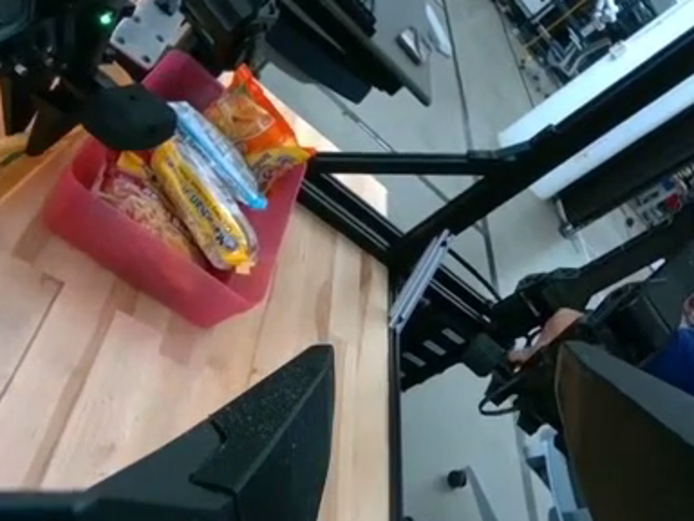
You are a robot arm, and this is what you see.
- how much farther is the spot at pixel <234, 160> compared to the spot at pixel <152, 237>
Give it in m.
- 0.11 meters
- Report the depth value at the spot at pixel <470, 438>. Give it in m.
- 2.28 meters
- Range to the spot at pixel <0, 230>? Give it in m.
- 0.46 meters
